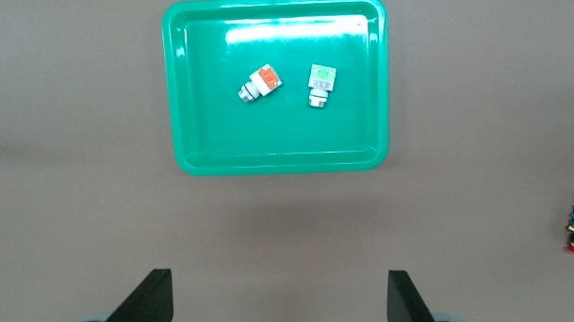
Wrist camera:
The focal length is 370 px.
Aim at the orange-faced button at (259,85) image vertical direction ... Up
end effector line-up move for the green tray at (218,128) ... 0.13 meters left, 0.04 meters up
lateral and vertical gripper move to the green-faced button at (321,85) ... 0.04 meters right, 0.11 meters up
the orange-faced button at (259,85) horizontal offset from tool tip ... 0.06 meters left
